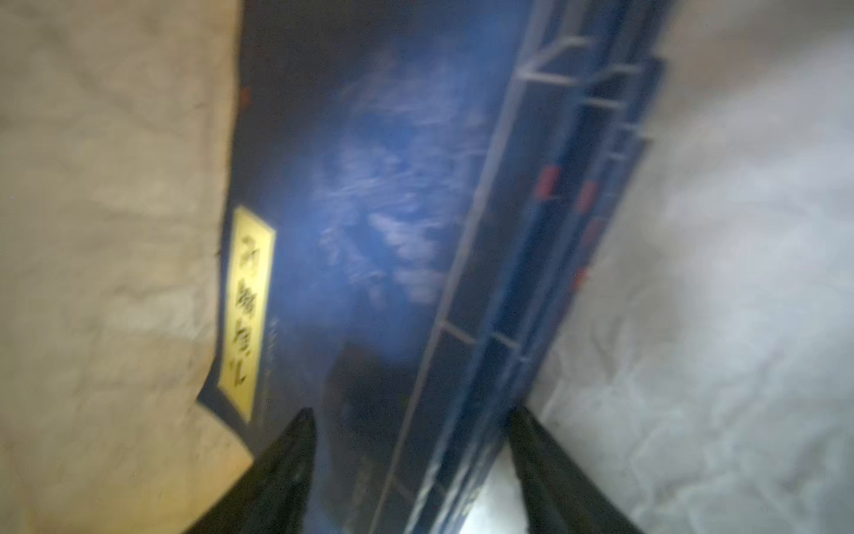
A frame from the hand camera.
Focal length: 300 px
Does reaching the yellow title label near 253,236 mean moving the hand left or right?
Answer:
left
In the camera's picture, would you move the gripper up or down to point at the yellow title label near 253,236?
Answer:
up
